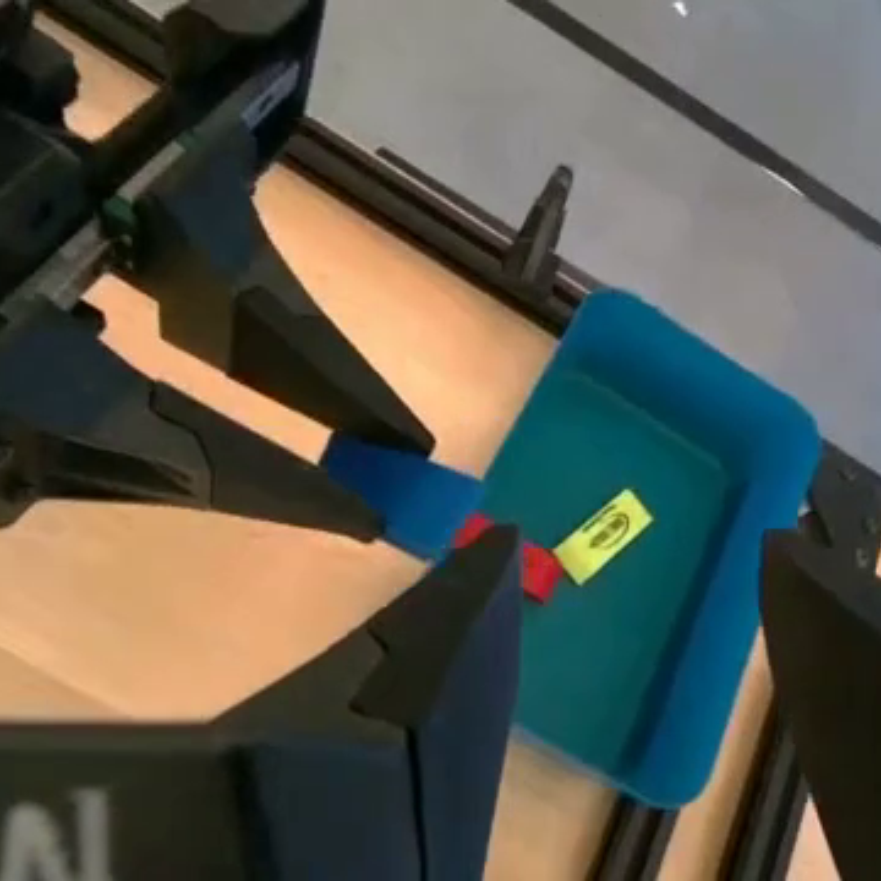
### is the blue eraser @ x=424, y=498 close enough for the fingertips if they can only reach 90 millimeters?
yes

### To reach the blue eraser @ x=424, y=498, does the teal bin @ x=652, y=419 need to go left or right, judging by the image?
left

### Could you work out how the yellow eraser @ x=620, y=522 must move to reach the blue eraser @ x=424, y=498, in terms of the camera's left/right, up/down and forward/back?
left by 58 millimeters, up by 28 millimeters, back by 208 millimeters

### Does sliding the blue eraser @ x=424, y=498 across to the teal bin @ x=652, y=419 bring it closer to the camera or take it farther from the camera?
farther

